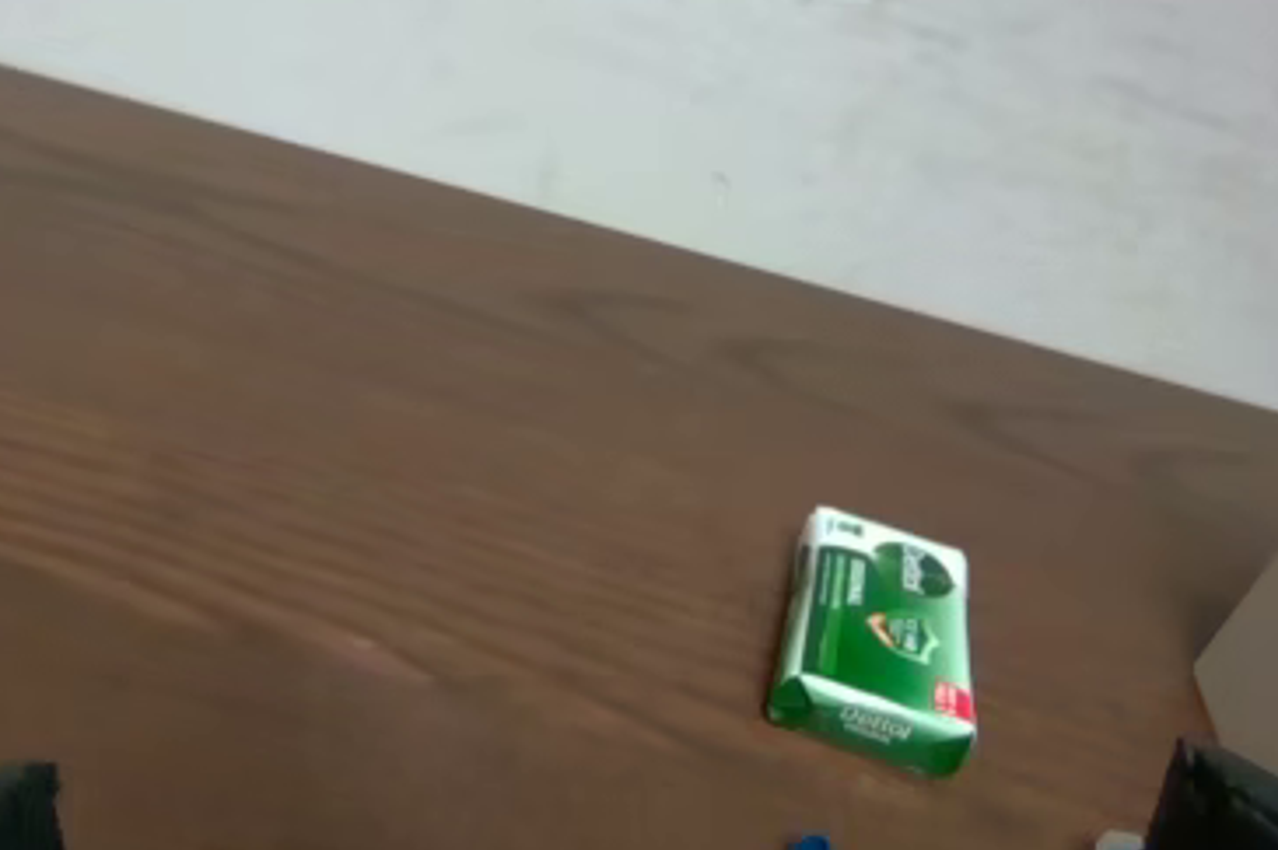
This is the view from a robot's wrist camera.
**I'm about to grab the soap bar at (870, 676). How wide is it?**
56 mm.

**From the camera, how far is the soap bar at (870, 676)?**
331 mm.

